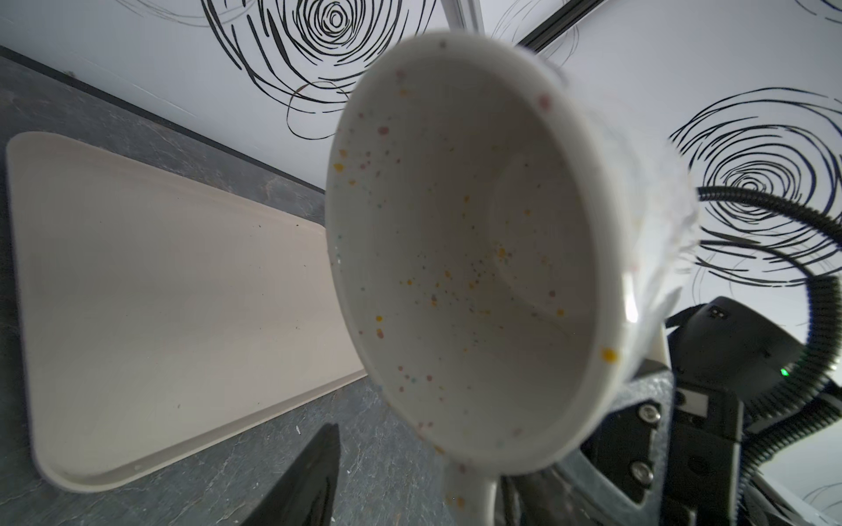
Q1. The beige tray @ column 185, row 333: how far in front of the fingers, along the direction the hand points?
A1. About 15.5 cm

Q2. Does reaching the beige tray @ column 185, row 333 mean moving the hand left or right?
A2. Left

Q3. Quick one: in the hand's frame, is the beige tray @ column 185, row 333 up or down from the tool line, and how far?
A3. 8.1 cm down

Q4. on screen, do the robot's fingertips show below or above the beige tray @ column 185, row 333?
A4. Below

